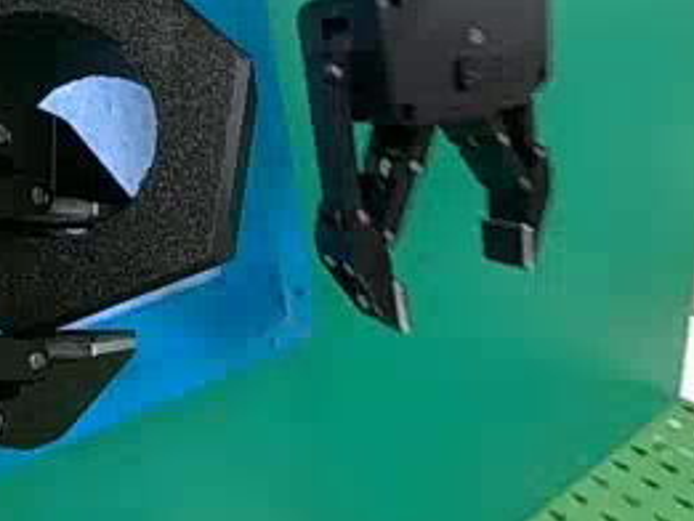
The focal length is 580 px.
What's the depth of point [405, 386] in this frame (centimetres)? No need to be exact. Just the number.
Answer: 58
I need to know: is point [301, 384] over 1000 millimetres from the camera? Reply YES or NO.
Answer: NO
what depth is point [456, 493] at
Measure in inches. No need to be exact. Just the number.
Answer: 27
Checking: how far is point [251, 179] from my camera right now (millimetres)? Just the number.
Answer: 343
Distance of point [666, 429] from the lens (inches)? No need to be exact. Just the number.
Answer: 36
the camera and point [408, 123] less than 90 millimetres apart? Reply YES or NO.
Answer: NO
